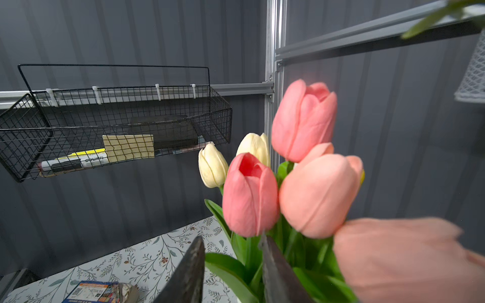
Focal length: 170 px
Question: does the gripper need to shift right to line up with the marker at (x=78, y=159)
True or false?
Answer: False

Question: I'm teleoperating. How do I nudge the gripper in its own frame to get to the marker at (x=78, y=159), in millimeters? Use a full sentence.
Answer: In the gripper frame, the offset from the fingertips to the marker at (x=78, y=159) is 272 millimeters left, 59 millimeters down and 188 millimeters forward.

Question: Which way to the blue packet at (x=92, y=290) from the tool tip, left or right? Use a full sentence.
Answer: To center on the blue packet at (x=92, y=290), the arm must translate left.

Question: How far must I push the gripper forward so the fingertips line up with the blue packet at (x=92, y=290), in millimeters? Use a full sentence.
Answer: The forward offset of the blue packet at (x=92, y=290) from the gripper's fingertips along the tool axis is 115 millimeters.

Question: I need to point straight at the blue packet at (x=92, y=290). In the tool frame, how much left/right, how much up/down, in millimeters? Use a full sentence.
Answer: In the gripper's own frame, pointing the fingers straight at the blue packet at (x=92, y=290) calls for a shift of 279 millimeters left and 291 millimeters down.

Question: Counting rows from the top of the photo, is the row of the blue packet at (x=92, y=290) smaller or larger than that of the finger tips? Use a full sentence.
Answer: The row number is larger for the blue packet at (x=92, y=290).

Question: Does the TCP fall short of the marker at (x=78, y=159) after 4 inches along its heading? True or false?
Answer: True

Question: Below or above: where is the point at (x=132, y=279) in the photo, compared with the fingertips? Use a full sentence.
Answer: In the photo, the point at (x=132, y=279) is below the fingertips.

